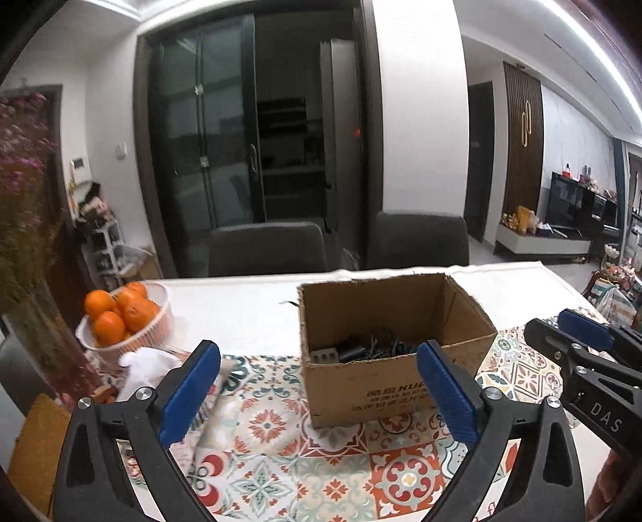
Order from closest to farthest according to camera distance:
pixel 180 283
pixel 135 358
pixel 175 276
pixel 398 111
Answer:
pixel 135 358, pixel 180 283, pixel 398 111, pixel 175 276

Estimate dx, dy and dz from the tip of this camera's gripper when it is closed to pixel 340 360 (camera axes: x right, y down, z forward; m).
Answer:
(0.032, 0.094, 0.217)

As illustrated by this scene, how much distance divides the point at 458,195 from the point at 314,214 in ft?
5.285

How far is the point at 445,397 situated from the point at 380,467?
24.9cm

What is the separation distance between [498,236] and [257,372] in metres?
2.879

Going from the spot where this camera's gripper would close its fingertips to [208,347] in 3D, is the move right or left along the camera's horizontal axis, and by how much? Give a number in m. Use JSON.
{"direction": "left", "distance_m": 0.051}

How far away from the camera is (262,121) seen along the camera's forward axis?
2.078m

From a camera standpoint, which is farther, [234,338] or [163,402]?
[234,338]

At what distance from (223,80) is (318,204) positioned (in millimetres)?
1671

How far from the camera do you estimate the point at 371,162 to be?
1.306 metres

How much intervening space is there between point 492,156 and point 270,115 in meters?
2.529

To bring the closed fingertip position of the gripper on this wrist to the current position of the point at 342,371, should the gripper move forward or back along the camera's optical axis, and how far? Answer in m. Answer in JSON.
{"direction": "forward", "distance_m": 0.094}

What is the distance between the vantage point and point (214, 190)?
1.440 metres

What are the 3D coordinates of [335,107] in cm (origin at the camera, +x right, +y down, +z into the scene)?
(10.8, -105.0, 130.8)

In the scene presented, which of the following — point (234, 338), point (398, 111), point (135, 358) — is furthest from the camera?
point (398, 111)

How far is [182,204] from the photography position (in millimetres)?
1469

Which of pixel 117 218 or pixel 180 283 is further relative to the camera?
pixel 117 218

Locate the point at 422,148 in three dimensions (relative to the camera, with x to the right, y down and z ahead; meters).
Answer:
(0.612, -0.734, 1.226)

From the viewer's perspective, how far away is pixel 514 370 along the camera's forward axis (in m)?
0.323

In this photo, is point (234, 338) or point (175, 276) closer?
point (234, 338)

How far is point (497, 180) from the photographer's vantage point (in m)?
2.132

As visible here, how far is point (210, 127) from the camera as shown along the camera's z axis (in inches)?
48.60

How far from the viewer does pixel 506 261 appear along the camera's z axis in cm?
215.2

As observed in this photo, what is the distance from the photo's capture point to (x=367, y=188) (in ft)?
4.802

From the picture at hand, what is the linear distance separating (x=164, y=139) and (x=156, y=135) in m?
0.074

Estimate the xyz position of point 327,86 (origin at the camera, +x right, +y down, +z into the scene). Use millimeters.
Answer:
(59, -1184, 1239)

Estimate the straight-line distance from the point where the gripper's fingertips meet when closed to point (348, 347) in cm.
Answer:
25.1
